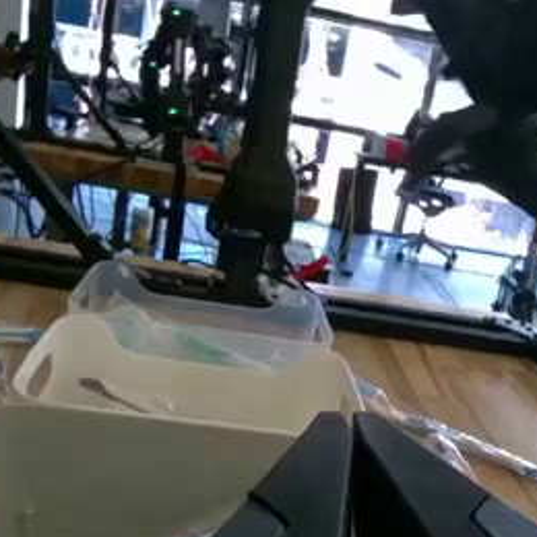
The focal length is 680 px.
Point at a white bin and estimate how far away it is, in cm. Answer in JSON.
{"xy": [265, 399], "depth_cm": 48.4}
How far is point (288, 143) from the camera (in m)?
0.721
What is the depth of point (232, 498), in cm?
35.2
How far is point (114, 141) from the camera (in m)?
1.848
